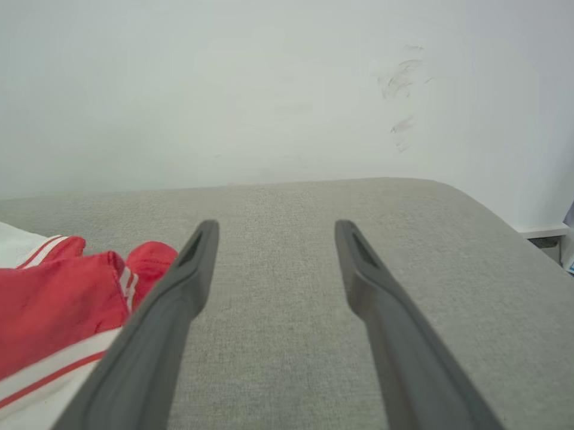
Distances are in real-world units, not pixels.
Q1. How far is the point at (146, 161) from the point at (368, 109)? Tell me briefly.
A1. They're about 464 mm apart.

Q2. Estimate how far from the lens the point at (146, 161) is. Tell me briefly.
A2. 586 mm or so.

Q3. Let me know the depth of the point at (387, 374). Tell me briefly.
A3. I'd estimate 67 mm.

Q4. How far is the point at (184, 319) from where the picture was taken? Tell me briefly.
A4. Approximately 76 mm.

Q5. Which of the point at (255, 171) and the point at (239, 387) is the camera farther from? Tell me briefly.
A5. It would be the point at (255, 171).

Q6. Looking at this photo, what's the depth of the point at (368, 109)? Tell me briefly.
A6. Its depth is about 583 mm.

